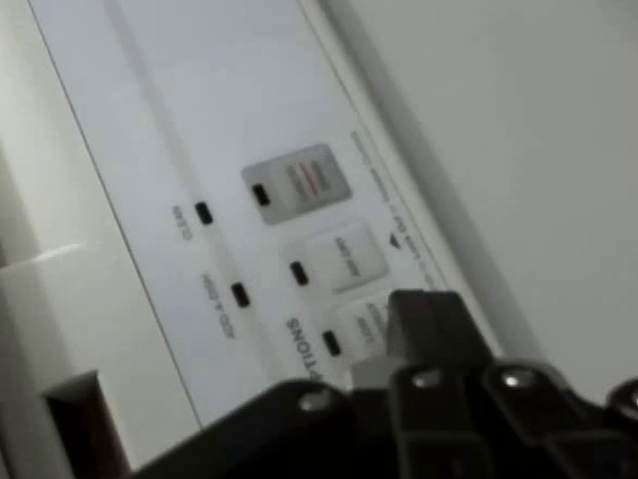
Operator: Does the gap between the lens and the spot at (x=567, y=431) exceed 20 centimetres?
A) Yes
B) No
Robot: B
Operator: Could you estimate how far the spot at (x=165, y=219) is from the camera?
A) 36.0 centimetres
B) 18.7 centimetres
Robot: B
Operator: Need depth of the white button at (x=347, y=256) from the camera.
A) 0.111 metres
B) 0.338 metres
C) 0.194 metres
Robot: C
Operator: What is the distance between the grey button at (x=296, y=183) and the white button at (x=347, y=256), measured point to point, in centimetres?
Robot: 2.3 centimetres
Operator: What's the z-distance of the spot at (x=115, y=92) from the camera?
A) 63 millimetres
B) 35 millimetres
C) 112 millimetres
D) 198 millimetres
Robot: D
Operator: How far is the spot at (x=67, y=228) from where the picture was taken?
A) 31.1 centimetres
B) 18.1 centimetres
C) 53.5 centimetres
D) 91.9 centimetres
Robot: B
